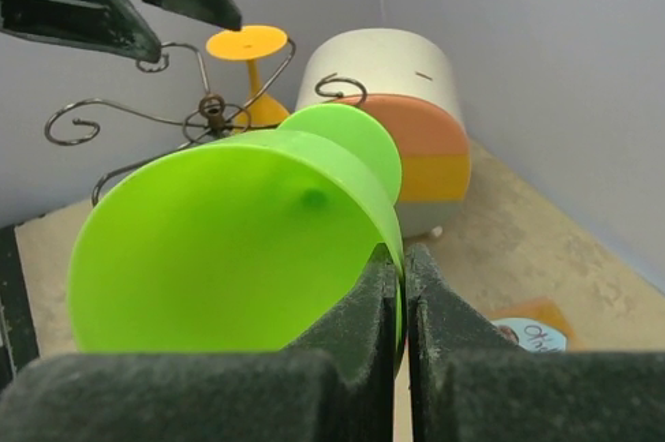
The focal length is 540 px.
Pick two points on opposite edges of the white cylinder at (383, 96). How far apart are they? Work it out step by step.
Actual size ≈ 26.8 cm
Edge pixels: (333, 37), (465, 192)
Apparent size = √((465 - 333)² + (192 - 37)²) = 204 px
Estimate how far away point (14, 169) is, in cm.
78.7
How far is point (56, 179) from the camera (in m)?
0.833
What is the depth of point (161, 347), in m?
0.148
